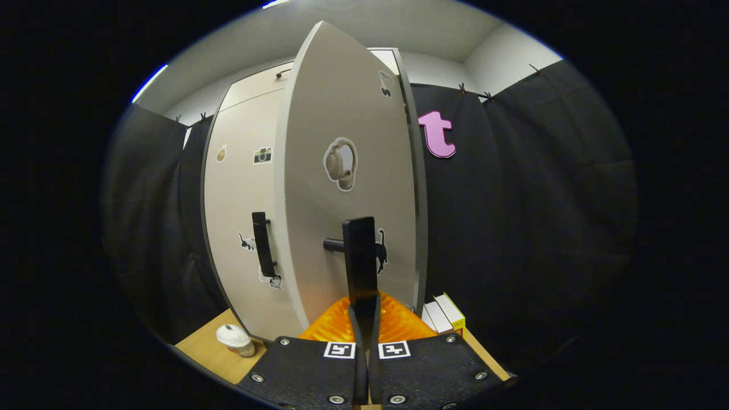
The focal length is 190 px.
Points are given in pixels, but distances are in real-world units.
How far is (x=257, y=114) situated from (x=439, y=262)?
1.536ft

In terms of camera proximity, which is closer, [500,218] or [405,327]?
[405,327]

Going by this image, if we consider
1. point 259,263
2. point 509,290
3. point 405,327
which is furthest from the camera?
point 509,290

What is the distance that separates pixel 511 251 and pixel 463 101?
505mm

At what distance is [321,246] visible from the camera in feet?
0.346

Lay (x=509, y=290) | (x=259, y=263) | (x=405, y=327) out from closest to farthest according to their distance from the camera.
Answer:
(x=405, y=327), (x=259, y=263), (x=509, y=290)

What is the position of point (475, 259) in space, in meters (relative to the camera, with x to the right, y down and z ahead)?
(0.279, 0.146, 0.389)

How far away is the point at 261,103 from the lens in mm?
166

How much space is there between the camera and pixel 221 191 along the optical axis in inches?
6.74

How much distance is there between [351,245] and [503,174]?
496mm

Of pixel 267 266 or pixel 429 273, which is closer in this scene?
pixel 267 266

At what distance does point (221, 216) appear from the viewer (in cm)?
17.2

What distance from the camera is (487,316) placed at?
37.7 cm

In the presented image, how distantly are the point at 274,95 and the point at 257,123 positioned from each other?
0.048m

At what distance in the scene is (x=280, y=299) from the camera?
0.169 metres

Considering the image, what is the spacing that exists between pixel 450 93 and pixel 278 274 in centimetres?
62.5

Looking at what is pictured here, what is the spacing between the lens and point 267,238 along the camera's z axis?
0.153 metres

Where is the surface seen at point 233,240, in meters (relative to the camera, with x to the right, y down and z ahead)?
(-0.155, 0.041, 0.170)

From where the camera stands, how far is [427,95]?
1.290ft

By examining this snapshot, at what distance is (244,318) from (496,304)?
2.040ft

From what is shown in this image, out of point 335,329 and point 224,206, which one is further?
point 224,206

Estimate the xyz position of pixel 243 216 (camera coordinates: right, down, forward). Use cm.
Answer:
(-13.3, 0.9, 16.7)

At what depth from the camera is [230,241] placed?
0.171 m
